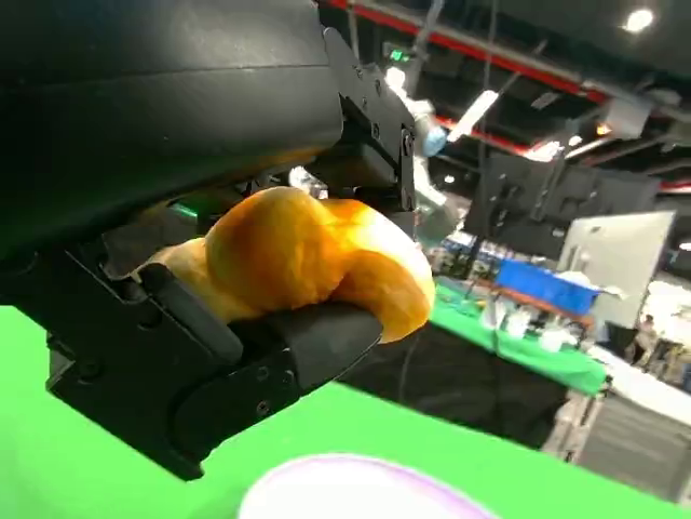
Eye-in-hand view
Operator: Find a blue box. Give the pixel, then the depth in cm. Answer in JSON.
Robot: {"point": [536, 283], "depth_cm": 106.0}
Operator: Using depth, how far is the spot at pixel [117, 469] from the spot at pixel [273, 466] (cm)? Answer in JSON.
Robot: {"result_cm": 10.7}
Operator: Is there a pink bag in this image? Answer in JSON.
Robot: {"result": false}
